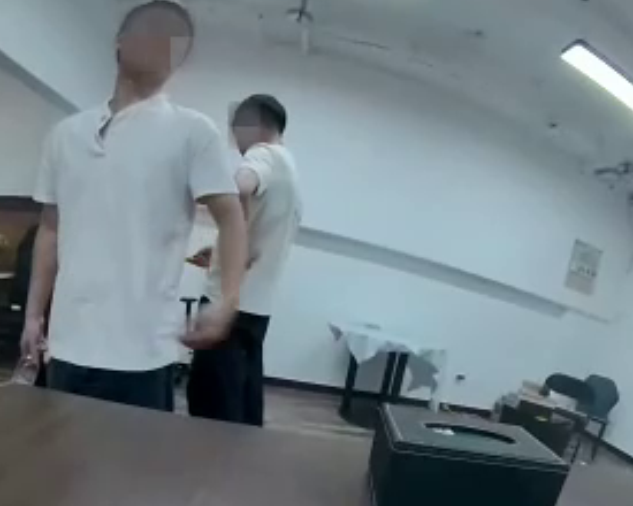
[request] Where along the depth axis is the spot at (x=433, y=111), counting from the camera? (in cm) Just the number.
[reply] 354.7
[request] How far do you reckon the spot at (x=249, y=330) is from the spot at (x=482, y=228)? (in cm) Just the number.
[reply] 292.6
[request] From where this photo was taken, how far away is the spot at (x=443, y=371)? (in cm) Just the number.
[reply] 251.7
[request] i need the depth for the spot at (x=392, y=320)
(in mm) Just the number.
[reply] 3446
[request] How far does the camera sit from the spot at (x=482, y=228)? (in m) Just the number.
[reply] 3.488
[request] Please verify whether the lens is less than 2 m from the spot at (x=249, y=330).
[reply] Yes.
